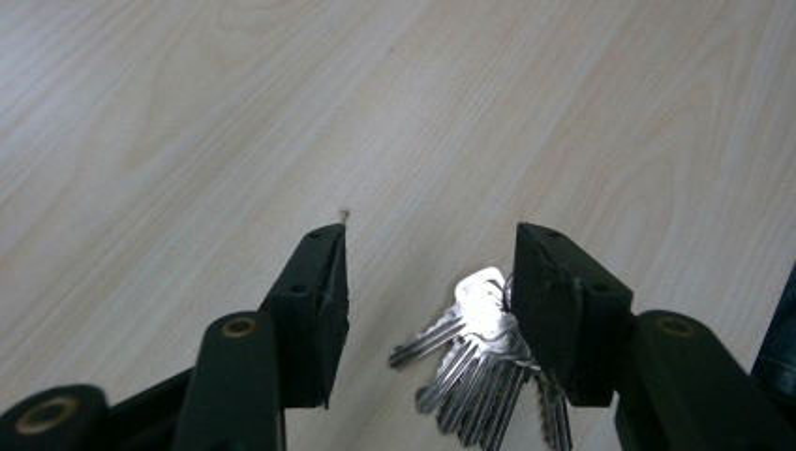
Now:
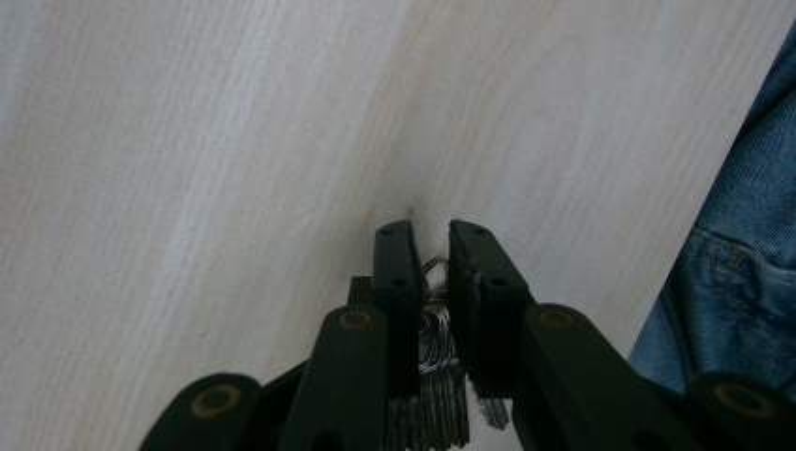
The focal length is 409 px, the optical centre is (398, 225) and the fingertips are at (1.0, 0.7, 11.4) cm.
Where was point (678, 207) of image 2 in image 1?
[760, 291]
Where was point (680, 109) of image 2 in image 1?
[749, 216]
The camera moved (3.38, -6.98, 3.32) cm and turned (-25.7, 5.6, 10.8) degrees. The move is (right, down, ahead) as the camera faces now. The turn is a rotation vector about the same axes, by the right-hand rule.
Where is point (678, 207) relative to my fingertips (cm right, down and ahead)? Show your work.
Same point in image 1: (760, 291)
Lens distortion: small
Without the rotation = (760, 291) rotated by (25.7, -5.6, -10.8) degrees = (703, 40)
Disparity in y = 40 − 207 = -167 px
Pixels from centre = 40 − 225 = -185 px
Depth = (focal length × move down − pixels from centre × move ahead) ÷ disparity = (409 × (-6.98) − (-185) × 3.32) ÷ (-167) = (-2854.82 − (-614.2)) ÷ (-167) = -2240.62 ÷ (-167) = 13.4 cm
Right of the camera = (x − centre x) × depth ÷ focal length = (678 − 398) × 13.4 ÷ 409 = 9.2 cm
Down from the camera = (y − centre y) × depth ÷ focal length = (207 − 225) × 13.4 ÷ 409 = -0.6 cm
From the fingertips = (right, down, depth) − fingertips = (9.2, -0.6, 13.4) − (1.0, 0.7, 11.4) = (8.2, -1.3, 2.0) cm
Between the fingers? no
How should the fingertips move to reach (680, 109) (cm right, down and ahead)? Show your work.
Same point in image 1: (749, 216)
Lens distortion: small
Without the rotation = (749, 216) rotated by (25.7, -5.6, -10.8) degrees = (705, -45)
Disparity in y = -45 − 109 = -154 px
Pixels from centre = -45 − 225 = -270 px
Depth = (focal length × move down − pixels from centre × move ahead) ÷ disparity = (409 × (-6.98) − (-270) × 3.32) ÷ (-154) = (-2854.82 − (-896.4)) ÷ (-154) = -1958.42 ÷ (-154) = 12.7 cm
Right of the camera = (x − centre x) × depth ÷ focal length = (680 − 398) × 12.7 ÷ 409 = 8.8 cm
Down from the camera = (y − centre y) × depth ÷ focal length = (109 − 225) × 12.7 ÷ 409 = -3.6 cm
From the fingertips = (right, down, depth) − fingertips = (8.8, -3.6, 12.7) − (1.0, 0.7, 11.4) = (7.8, -4.3, 1.3) cm
Between the fingers? no
